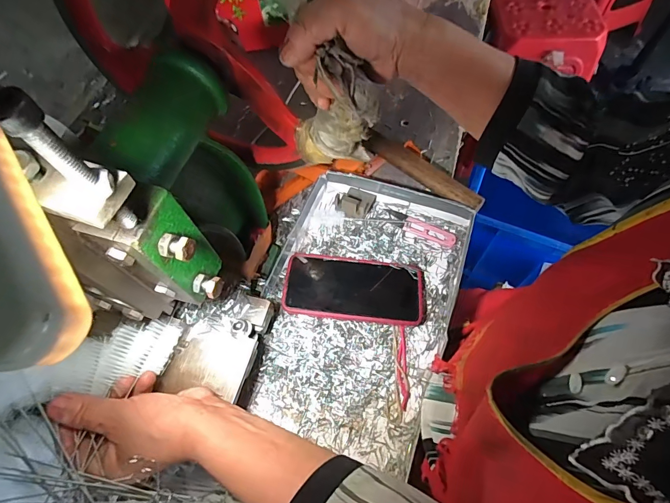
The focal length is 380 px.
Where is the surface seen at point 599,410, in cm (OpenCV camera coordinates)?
(13.7, 8.2, 19.2)

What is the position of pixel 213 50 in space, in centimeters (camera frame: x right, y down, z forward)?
(-9.9, -16.5, 31.9)

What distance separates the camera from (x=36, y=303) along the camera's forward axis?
0.342ft

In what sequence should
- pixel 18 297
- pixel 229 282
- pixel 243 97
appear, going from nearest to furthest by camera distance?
pixel 18 297 < pixel 243 97 < pixel 229 282

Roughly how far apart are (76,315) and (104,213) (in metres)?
0.084

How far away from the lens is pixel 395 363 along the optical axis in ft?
1.399

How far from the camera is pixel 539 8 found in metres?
1.019

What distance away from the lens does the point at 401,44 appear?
0.271 m

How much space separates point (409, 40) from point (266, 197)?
0.303 metres

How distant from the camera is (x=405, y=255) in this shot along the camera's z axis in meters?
0.485

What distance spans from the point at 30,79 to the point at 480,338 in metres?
0.845

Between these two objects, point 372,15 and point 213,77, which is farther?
point 213,77

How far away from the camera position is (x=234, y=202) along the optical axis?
444mm

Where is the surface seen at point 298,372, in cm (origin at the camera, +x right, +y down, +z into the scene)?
(-3.9, 13.3, 42.1)

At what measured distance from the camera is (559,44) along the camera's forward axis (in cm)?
97.5

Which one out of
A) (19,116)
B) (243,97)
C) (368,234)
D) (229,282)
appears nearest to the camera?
(19,116)

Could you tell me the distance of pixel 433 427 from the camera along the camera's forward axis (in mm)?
344

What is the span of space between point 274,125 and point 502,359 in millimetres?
294

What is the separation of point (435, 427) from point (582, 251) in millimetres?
199

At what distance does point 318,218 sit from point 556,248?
48.9cm

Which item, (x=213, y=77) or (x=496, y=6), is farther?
(x=496, y=6)

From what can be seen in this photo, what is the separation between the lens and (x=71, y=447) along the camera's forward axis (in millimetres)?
303

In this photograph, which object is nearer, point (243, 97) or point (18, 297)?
point (18, 297)
